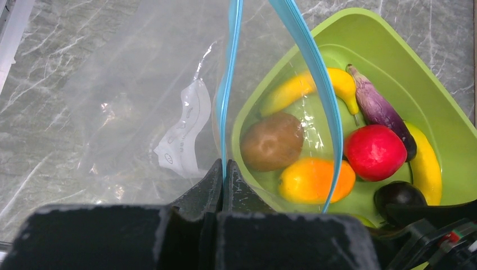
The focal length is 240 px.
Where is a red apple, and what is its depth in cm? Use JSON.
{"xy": [374, 149], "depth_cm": 30.8}
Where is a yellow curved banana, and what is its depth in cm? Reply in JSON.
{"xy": [424, 163], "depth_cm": 37.4}
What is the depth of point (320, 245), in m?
0.03
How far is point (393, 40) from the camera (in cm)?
31.7
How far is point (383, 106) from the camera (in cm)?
35.4
